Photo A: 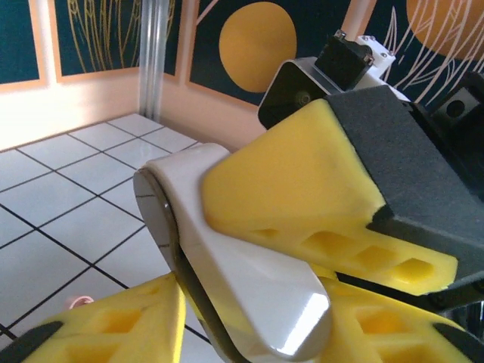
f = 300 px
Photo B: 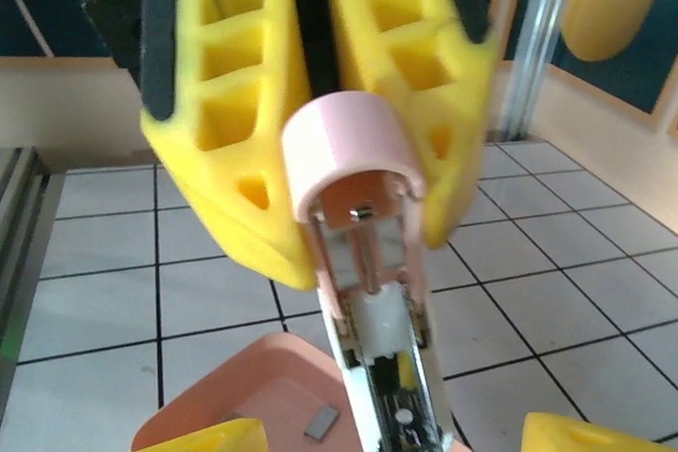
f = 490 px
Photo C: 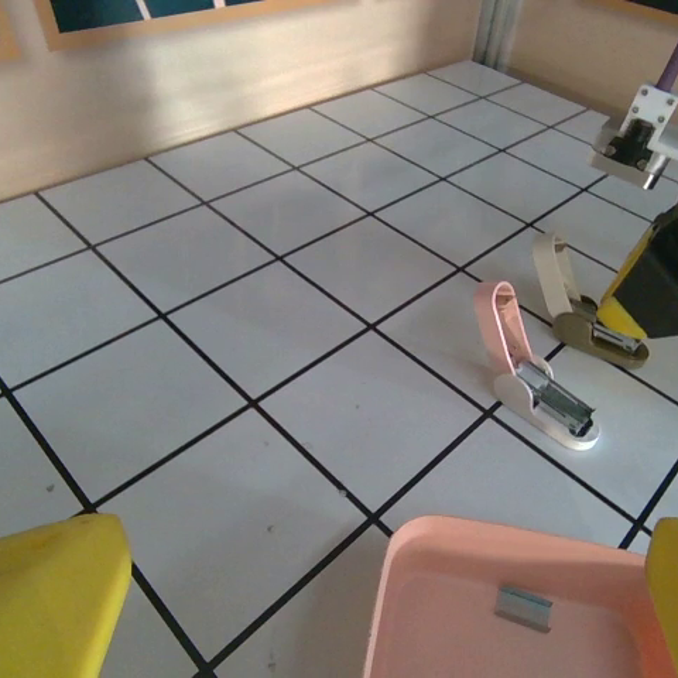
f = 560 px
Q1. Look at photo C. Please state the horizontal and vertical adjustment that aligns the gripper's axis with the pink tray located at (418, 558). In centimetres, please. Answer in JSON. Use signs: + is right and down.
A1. {"right_cm": 1.6, "down_cm": 13.1}

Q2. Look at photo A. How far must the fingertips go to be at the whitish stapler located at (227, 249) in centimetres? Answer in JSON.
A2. {"answer_cm": 3.1}

